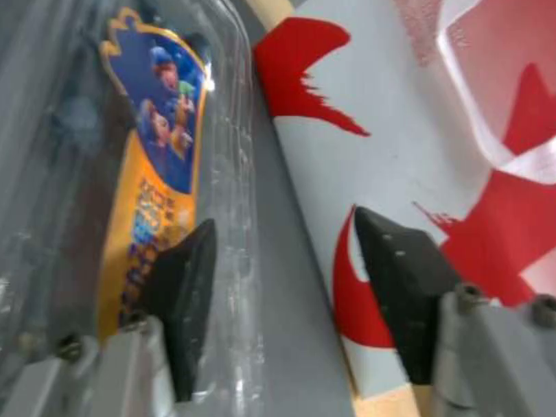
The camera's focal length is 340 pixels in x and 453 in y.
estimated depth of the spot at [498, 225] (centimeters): 25.1
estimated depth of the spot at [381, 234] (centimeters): 11.2
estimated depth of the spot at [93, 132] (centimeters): 14.1
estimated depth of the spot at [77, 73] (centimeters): 14.5
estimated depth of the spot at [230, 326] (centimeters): 18.4
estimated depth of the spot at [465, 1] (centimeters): 22.4
